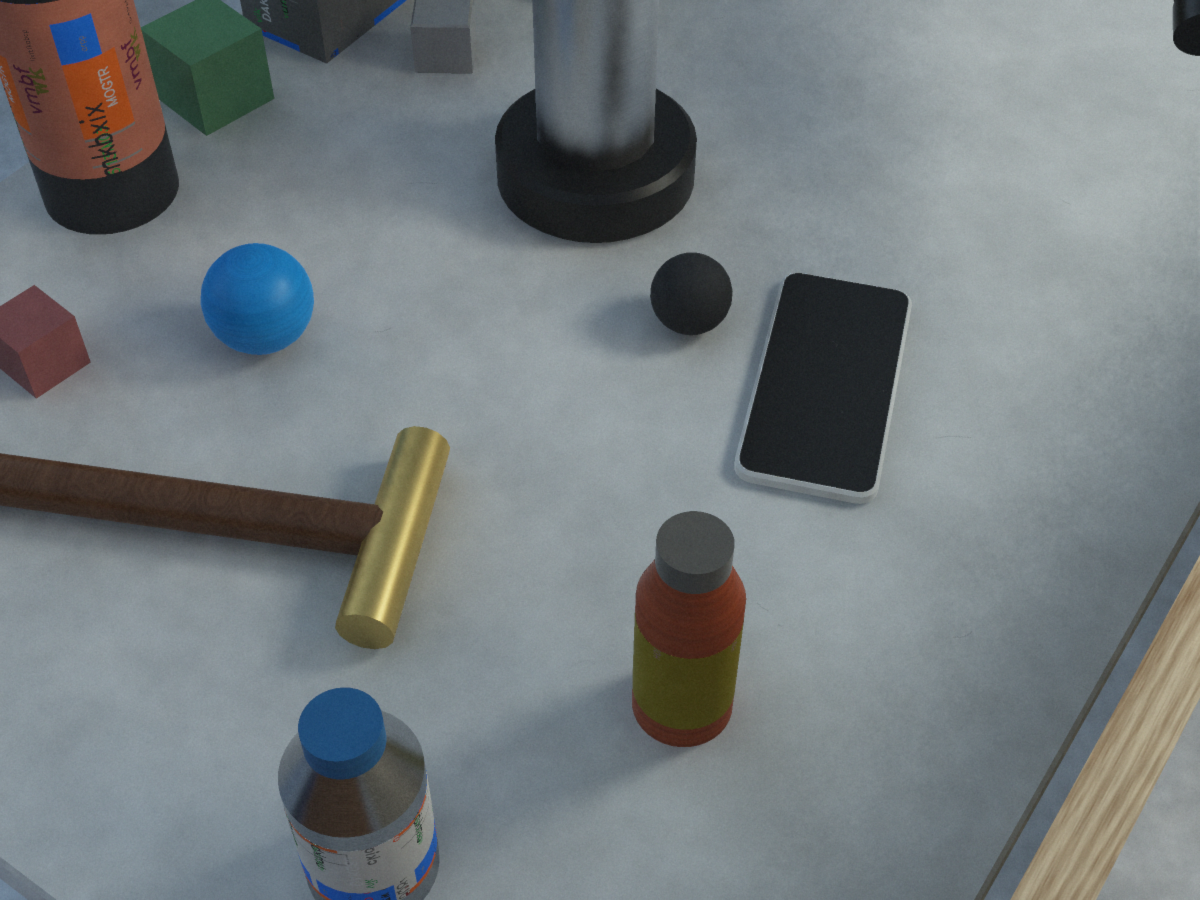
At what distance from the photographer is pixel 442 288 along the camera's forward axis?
2.850 ft

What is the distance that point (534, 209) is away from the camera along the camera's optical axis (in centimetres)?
88.3

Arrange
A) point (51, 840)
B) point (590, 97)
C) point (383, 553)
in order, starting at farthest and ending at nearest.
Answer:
point (590, 97) > point (383, 553) > point (51, 840)

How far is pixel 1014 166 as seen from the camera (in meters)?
0.935

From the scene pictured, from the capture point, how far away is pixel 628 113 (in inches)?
33.66

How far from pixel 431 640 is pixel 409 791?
0.467 ft

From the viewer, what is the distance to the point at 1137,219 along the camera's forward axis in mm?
906

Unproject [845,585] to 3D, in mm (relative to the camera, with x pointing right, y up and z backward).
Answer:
(114, -63, -744)

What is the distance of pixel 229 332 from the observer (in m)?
0.804

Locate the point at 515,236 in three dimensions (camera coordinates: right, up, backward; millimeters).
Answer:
(-47, 119, -895)

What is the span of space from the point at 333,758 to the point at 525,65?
557mm

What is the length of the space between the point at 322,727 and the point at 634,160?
0.422 metres

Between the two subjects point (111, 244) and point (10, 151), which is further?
point (10, 151)

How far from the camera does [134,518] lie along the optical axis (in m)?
0.750

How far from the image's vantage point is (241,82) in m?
0.947

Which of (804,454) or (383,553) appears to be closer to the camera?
(383,553)

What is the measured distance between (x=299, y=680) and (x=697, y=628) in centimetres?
19.4
